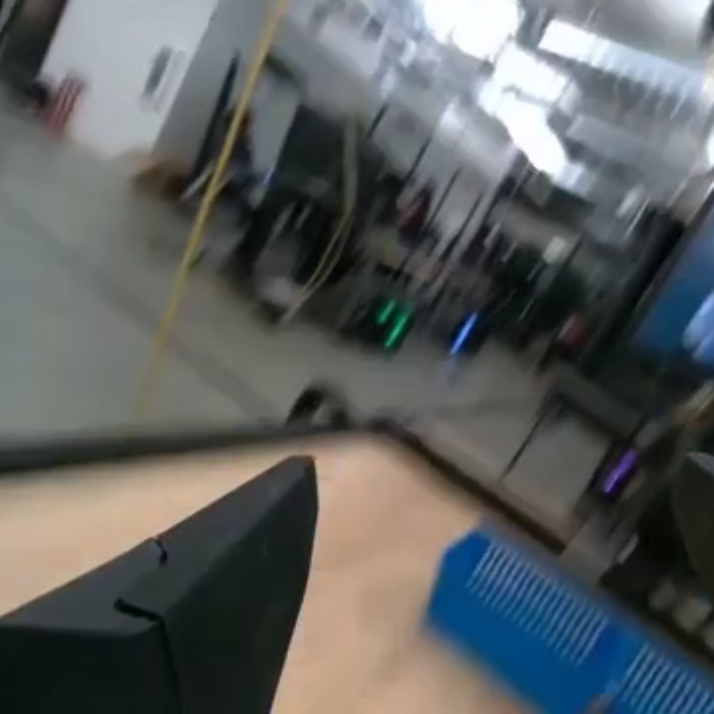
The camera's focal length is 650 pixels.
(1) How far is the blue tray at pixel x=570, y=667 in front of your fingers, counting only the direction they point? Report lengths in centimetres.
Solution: 25.7 cm
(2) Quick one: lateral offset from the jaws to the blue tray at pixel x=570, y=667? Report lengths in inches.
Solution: Right by 3.3 in
